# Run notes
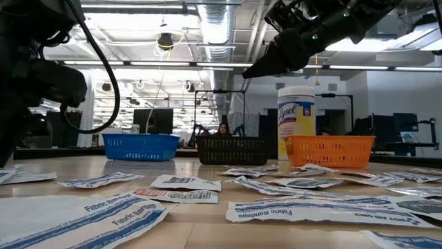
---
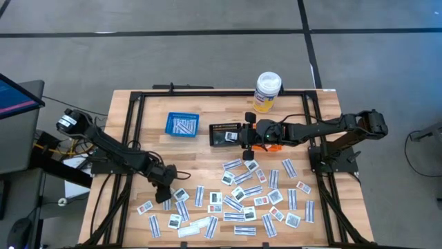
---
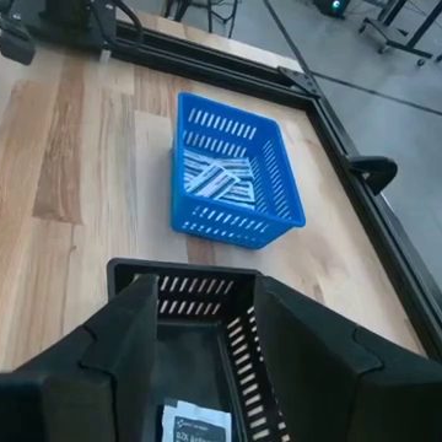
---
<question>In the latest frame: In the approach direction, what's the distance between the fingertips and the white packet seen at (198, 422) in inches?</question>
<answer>3.5 in</answer>
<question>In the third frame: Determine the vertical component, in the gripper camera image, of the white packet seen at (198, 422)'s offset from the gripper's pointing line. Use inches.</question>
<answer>Down by 5.8 in</answer>
